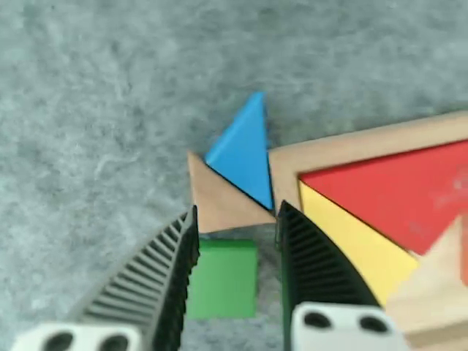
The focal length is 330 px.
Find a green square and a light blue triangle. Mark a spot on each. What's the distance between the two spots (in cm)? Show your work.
Green square: at (222, 279), depth ≈ 14.5 cm
Light blue triangle: at (242, 150), depth ≈ 13.1 cm
Offset across the image ≈ 5.6 cm
Depth offset = 14.5 − 13.1 = 1.4 cm
Distance = √(offset across the image² + depth offset²) = √(5.6² + 1.4²) = 5.8 cm
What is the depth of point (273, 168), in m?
0.135
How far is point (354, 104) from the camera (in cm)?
13.4
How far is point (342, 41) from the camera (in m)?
0.128
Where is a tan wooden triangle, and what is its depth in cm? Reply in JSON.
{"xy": [219, 205], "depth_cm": 14.1}
